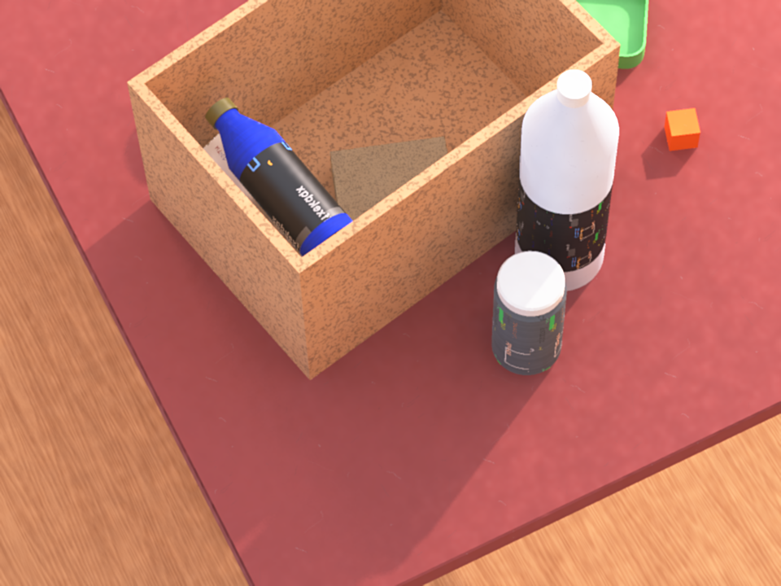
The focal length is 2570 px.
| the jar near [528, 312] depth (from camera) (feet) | 7.8 |
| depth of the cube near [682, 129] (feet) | 8.4 |
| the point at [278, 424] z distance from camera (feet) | 8.1 |
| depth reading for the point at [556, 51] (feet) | 8.2 |
